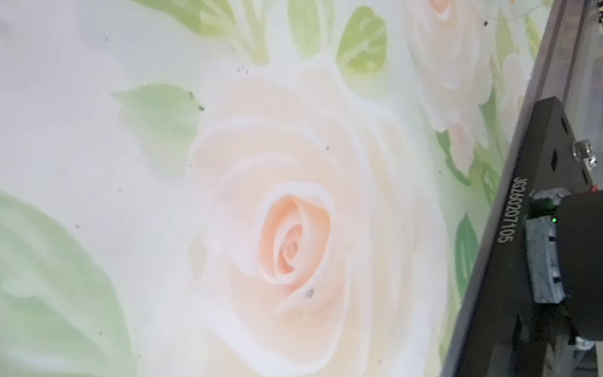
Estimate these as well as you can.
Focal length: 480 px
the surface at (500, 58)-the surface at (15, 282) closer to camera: the surface at (15, 282)
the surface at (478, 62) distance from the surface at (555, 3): 0.165m
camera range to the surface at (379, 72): 0.185m
